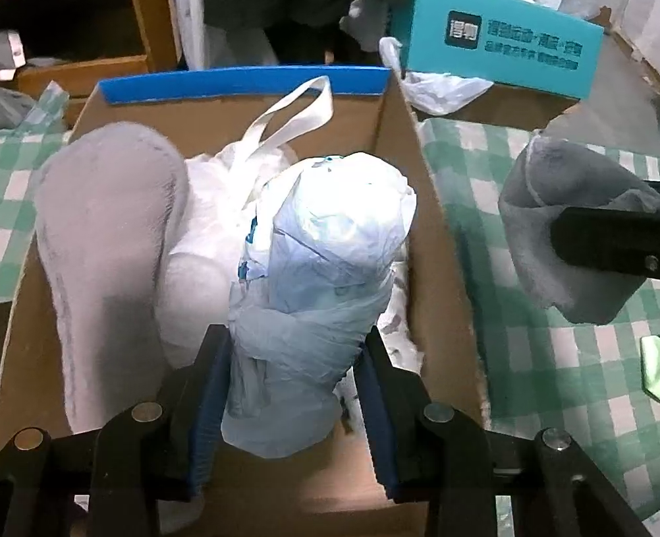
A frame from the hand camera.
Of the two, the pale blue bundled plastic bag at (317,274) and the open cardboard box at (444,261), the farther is the open cardboard box.
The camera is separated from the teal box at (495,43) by 47.6 centimetres.
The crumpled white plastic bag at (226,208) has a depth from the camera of 19.9 centimetres.
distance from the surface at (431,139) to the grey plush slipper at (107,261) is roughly 30.4 centimetres
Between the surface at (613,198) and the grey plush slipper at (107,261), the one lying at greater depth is the grey plush slipper at (107,261).
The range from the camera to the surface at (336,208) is 9.5 centimetres.
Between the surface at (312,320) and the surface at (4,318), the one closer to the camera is the surface at (312,320).
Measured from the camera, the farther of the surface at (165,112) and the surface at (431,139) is the surface at (431,139).
